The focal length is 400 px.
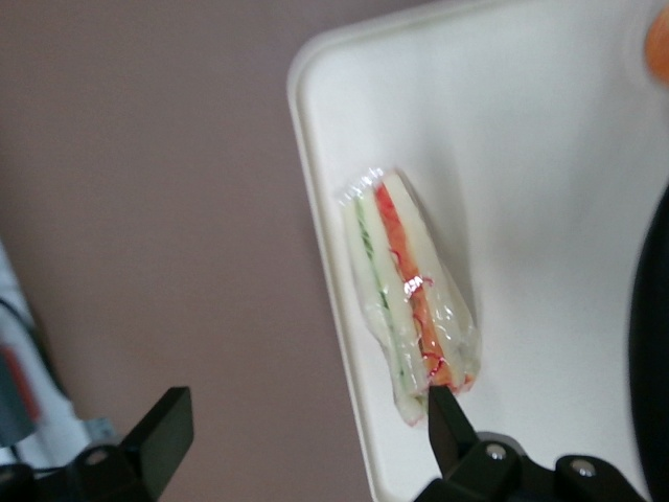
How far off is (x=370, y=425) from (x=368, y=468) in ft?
0.141

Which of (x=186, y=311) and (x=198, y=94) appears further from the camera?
(x=186, y=311)

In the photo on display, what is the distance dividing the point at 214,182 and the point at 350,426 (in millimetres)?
224

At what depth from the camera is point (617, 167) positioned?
0.245 m

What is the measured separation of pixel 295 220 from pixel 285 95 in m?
0.087

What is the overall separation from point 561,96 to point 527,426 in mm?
232

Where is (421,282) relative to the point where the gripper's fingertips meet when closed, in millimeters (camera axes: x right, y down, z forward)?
(62, -33, 102)

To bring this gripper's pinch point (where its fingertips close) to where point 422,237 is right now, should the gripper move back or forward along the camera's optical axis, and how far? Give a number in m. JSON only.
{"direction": "forward", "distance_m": 0.109}

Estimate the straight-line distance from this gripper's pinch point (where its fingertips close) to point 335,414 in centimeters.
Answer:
19.6

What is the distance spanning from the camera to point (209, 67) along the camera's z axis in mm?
281

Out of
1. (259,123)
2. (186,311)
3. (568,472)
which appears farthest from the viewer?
(186,311)

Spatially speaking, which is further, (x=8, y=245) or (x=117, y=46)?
(x=8, y=245)

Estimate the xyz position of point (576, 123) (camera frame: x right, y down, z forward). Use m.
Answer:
(0.145, -0.078, 0.243)

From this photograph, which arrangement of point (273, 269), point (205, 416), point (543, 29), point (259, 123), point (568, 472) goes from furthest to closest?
point (205, 416)
point (273, 269)
point (259, 123)
point (543, 29)
point (568, 472)

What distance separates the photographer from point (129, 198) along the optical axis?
32.0 cm

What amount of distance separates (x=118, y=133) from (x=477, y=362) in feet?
1.052

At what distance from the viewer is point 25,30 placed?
0.302 meters

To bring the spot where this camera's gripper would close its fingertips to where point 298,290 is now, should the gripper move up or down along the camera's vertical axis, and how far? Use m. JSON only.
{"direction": "up", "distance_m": 0.024}

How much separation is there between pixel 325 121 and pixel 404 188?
0.229 ft

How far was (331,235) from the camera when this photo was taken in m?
0.293

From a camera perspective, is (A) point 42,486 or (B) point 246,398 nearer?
(A) point 42,486

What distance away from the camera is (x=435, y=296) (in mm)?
256

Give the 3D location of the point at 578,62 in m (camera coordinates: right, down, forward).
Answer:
(0.141, -0.112, 0.235)

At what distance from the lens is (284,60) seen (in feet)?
0.885

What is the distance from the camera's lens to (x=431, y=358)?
0.253m

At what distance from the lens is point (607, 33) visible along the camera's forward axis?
0.228 meters

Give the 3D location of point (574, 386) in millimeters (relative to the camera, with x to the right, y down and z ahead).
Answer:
(168, 96, 285)
